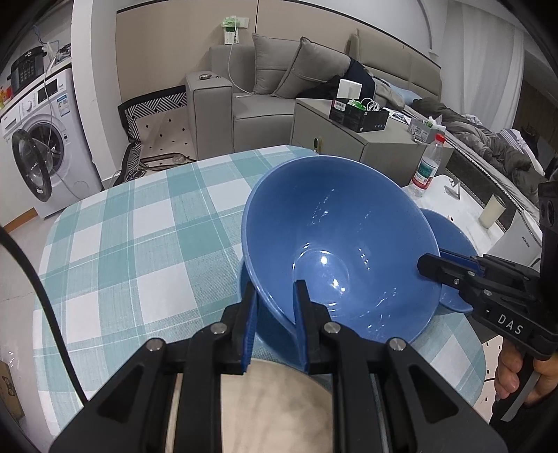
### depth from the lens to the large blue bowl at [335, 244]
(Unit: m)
0.21 meters

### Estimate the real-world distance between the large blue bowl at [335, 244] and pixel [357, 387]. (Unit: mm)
174 millimeters

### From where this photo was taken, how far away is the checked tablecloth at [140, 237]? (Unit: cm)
30 centimeters

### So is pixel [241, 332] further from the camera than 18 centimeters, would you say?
No

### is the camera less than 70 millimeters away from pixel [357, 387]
Yes

